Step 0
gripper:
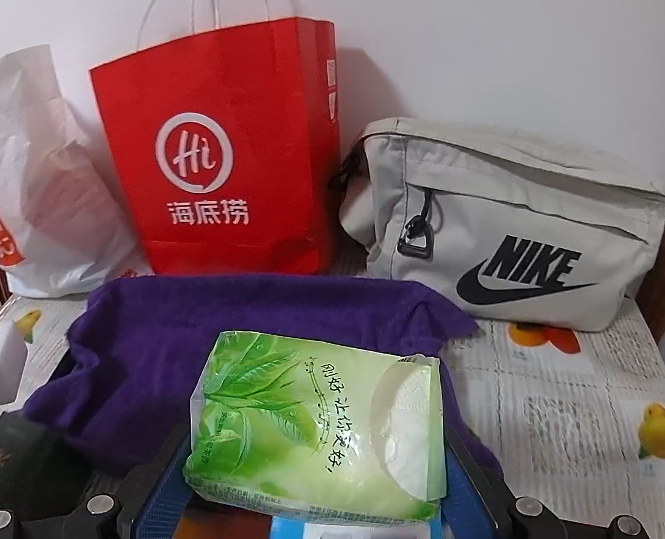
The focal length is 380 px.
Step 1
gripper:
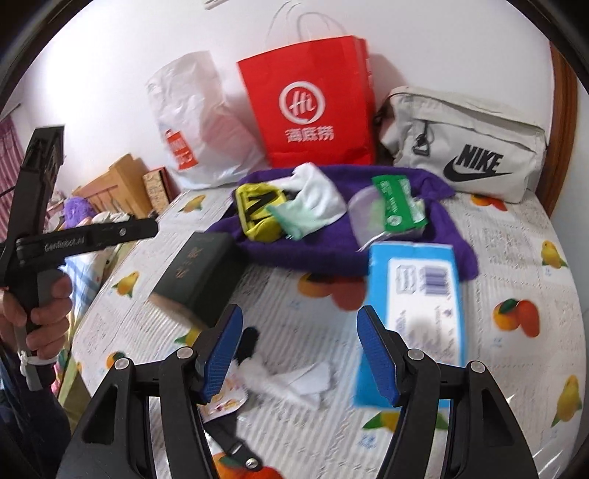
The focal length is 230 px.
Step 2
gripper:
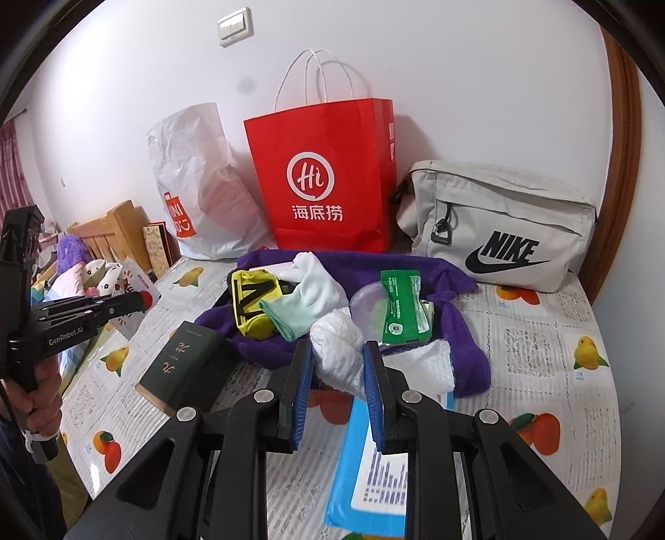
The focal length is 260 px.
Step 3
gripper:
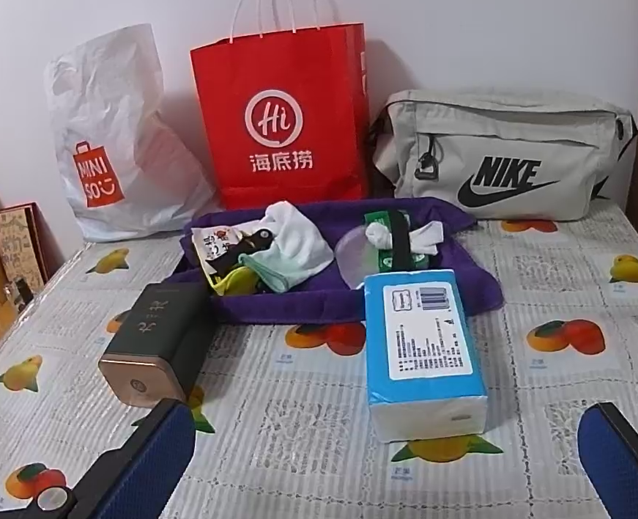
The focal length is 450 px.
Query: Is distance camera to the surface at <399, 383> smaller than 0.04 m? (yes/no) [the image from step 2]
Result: no
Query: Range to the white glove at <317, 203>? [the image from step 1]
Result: 0.334 m
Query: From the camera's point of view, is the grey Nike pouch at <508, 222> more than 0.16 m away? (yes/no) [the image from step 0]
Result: yes
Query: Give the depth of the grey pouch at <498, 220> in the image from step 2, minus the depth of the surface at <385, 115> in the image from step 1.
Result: -0.063 m
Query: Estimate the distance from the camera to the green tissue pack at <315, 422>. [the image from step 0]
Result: 0.098 m
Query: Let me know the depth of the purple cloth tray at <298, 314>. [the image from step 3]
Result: 0.470 m
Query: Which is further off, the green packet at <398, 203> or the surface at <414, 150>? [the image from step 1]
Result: the surface at <414, 150>
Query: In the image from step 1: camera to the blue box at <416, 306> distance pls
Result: 0.166 m
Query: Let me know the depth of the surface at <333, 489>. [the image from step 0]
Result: 0.087 m
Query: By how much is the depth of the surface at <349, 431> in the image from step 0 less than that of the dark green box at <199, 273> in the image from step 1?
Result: 0.145 m
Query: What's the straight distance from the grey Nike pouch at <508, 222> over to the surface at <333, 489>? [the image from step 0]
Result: 0.285 m
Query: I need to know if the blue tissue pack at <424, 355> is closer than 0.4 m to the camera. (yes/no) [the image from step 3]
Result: yes
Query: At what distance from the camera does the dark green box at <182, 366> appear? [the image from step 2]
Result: 0.239 m
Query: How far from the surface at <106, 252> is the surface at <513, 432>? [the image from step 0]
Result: 0.475 m
